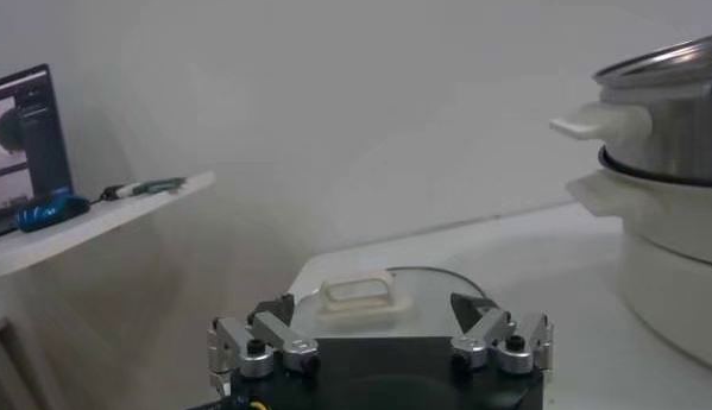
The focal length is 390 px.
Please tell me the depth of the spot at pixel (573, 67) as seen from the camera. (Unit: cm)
approx. 59.5 cm
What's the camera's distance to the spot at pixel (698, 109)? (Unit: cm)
approx. 22.6 cm
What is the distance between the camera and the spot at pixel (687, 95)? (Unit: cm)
approx. 22.8 cm
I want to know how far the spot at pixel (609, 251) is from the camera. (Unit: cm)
approx. 47.7 cm
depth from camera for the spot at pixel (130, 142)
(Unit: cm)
approx. 75.0 cm
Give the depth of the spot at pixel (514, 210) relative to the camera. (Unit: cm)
approx. 67.1 cm
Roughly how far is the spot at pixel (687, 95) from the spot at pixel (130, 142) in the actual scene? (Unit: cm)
approx. 82.1 cm
